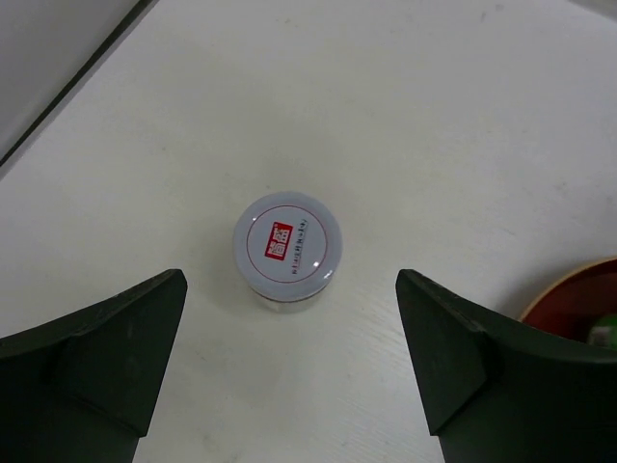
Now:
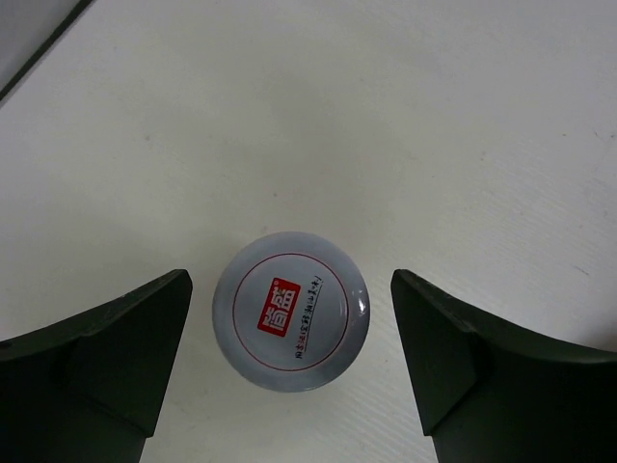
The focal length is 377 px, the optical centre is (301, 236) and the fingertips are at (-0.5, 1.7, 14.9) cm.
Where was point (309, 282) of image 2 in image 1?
[299, 223]
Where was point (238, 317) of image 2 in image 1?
[251, 250]
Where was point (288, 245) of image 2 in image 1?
[283, 200]
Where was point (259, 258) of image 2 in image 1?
[263, 210]
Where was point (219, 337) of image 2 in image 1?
[238, 265]
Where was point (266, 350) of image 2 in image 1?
[271, 270]
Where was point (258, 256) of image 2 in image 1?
[262, 208]
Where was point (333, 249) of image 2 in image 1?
[314, 201]
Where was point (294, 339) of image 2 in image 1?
[290, 261]
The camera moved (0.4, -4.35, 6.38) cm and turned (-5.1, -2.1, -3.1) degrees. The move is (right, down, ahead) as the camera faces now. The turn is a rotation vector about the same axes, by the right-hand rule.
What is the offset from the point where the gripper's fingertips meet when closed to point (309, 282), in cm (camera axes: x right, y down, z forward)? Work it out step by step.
Same point in image 1: (299, 223)
Lens distortion: small
Corrected for the turn = (299, 223) rotated by (5.1, 2.1, 3.1) degrees = (314, 189)
Disparity in y = 189 - 282 = -93 px
Pixels from centre = 189 - 236 = -47 px
Depth = (focal length * move down - pixels from centre * move ahead) / disparity = (377 * (-4.35) - (-47) * 6.38) / (-93) = (-1639.95 - (-299.86)) / (-93) = -1340.09 / (-93) = 14.4 cm
Right of the camera = (x - centre x) * depth / focal length = (309 - 301) * 14.4 / 377 = 0.3 cm
Down from the camera = (y - centre y) * depth / focal length = (282 - 236) * 14.4 / 377 = 1.8 cm
From the fingertips = (right, down, depth) - fingertips = (0.3, 1.8, 14.4) - (-0.5, 1.7, 14.9) = (0.8, 0.1, -0.5) cm
Between the fingers? yes
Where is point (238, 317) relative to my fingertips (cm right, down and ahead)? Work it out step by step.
Same point in image 1: (251, 250)
Lens distortion: small
Corrected for the turn = (251, 250) rotated by (5.1, 2.1, 3.1) degrees = (265, 214)
Disparity in y = 214 - 317 = -103 px
Pixels from centre = 214 - 236 = -22 px
Depth = (focal length * move down - pixels from centre * move ahead) / disparity = (377 * (-4.35) - (-22) * 6.38) / (-103) = (-1639.95 - (-140.36)) / (-103) = -1499.59 / (-103) = 14.6 cm
Right of the camera = (x - centre x) * depth / focal length = (238 - 301) * 14.6 / 377 = -2.4 cm
Down from the camera = (y - centre y) * depth / focal length = (317 - 236) * 14.6 / 377 = 3.1 cm
From the fingertips = (right, down, depth) - fingertips = (-2.4, 3.1, 14.6) - (-0.5, 1.7, 14.9) = (-1.9, 1.4, -0.3) cm
Between the fingers? yes
